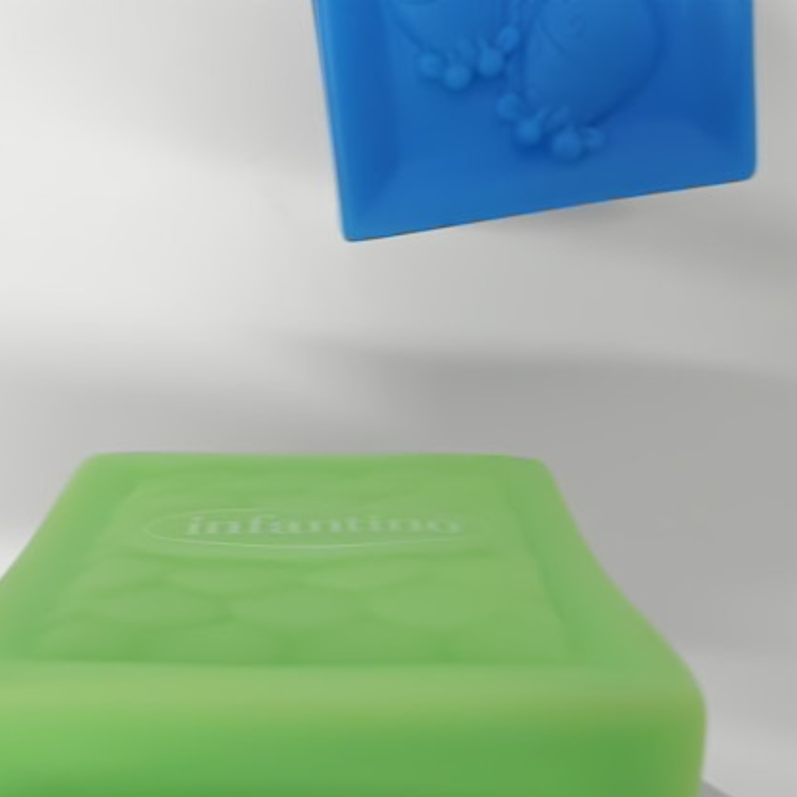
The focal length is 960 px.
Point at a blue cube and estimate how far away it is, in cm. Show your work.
Location: (479, 109)
Opposite edges: (331, 119), (754, 119)
Apparent size = 754 - 331 = 423 px
Real size: about 5.3 cm
Depth = focal length * real size / apparent size = 960 * 5.3 / 423 = 12.0 cm
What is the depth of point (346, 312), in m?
0.18
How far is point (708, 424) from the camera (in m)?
0.18
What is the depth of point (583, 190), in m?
0.12
